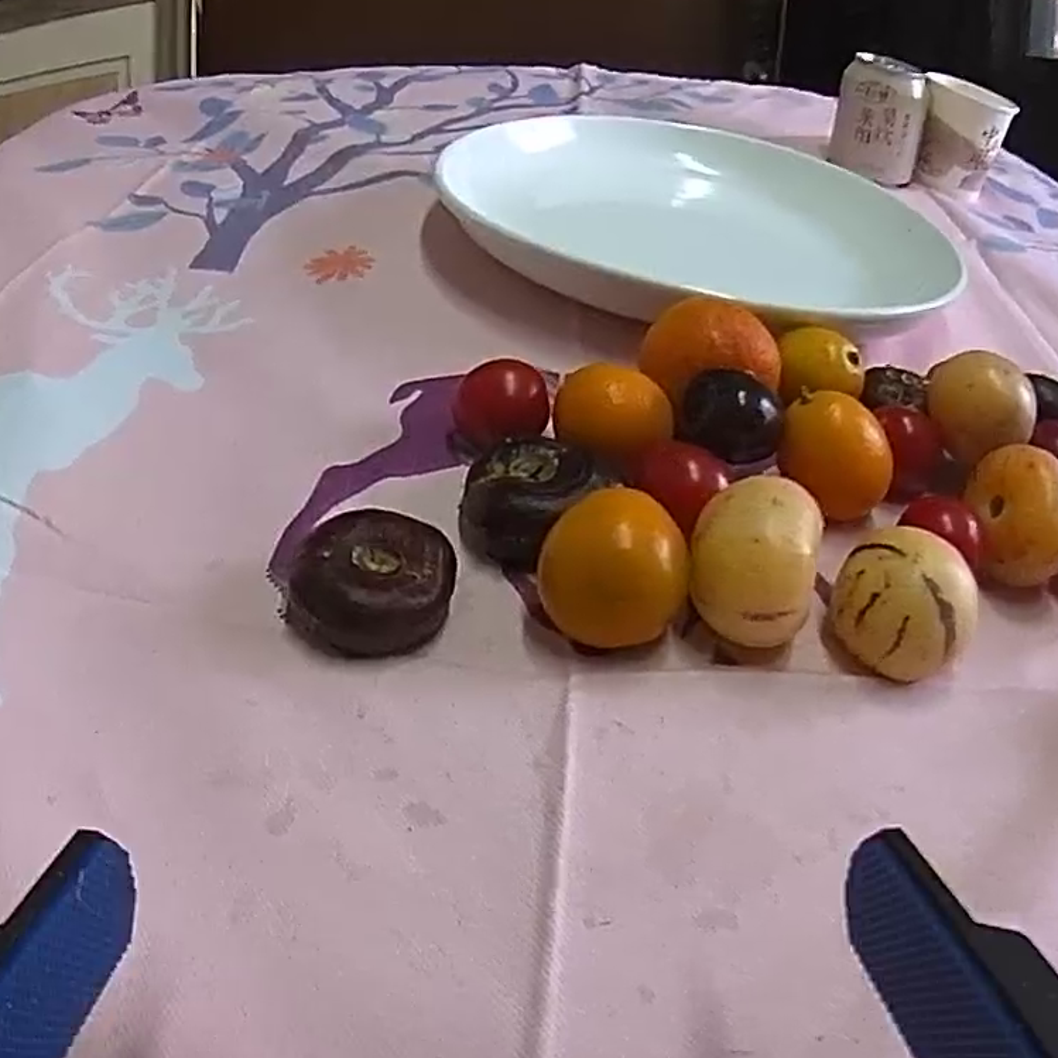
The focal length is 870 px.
(1) For my lab report, what is the width of the dark fruit at [370, 582] in mm?
Solution: About 40mm
(2) Checking: how far is the small red tomato at [503, 397] from the dark fruit at [370, 582] in mm?
Solution: About 85mm
(3) Could you estimate how far the dark fruit at [370, 582] is from the camera in mm?
Solution: About 206mm
